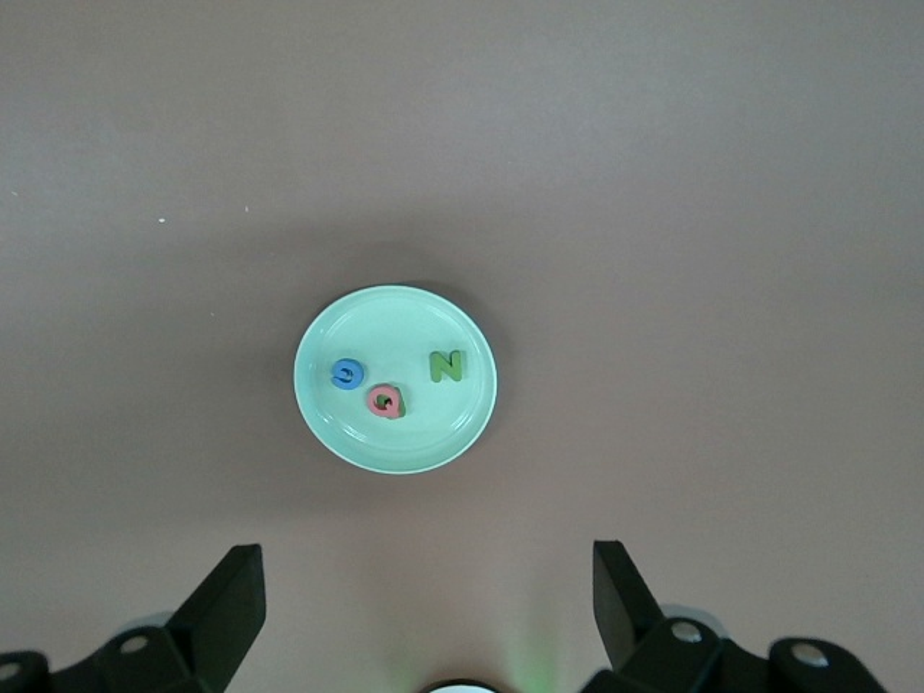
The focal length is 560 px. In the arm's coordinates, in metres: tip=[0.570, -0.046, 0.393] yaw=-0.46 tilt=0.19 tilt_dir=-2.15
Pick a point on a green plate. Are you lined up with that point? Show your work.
Green plate: at (399, 331)
Where the gripper would land: (458, 287)
Gap right in the image: about -0.060 m
Gap up in the image: about -0.042 m
Image right, in the arm's axes = (cos(yaw), sin(yaw)) = (cos(-0.46), sin(-0.46)) = (0.896, -0.444)
Image up, in the arm's axes = (-sin(yaw), cos(yaw)) = (0.444, 0.896)
Move = gap right * image right + gap up * image up = -0.060 * (0.896, -0.444) + (-0.042) * (0.444, 0.896) = (-0.072, -0.011) m
New position = tip + move = (0.570, -0.046) + (-0.072, -0.011) = (0.498, -0.057) m
Distance to move = sqrt((-0.072)^2 + (-0.011)^2) = 0.073 m
Lined up (within 0.02 m)? 0.073 >= 0.02, so no
